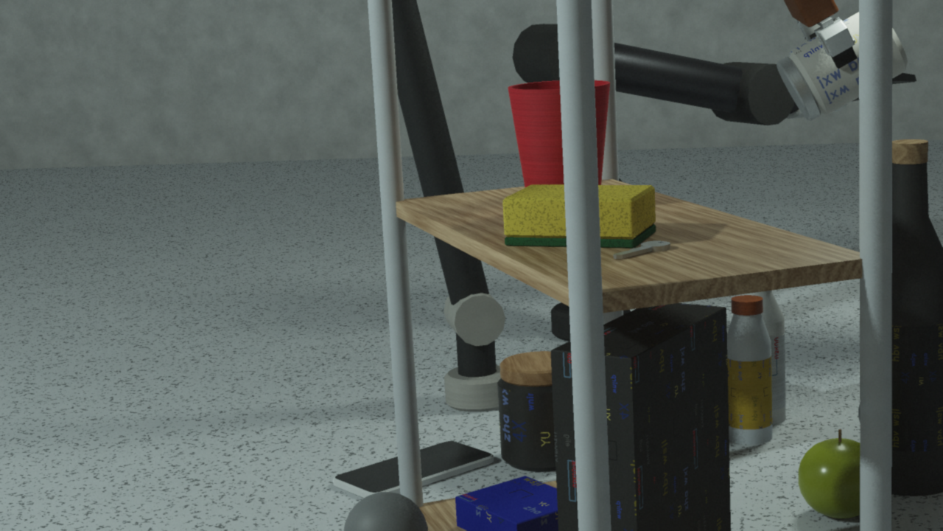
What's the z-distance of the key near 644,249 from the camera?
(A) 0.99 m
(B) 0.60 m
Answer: (A)
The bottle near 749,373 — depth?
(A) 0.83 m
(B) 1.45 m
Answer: (B)
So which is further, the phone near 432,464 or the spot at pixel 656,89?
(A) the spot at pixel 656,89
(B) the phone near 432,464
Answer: (A)
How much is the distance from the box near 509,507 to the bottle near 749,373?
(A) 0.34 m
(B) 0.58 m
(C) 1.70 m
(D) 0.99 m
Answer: (A)
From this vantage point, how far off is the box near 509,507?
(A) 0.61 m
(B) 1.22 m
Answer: (B)
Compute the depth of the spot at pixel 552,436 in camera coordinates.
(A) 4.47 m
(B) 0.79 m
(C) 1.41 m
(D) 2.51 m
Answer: (C)
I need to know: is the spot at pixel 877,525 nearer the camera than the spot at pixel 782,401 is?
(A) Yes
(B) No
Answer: (A)
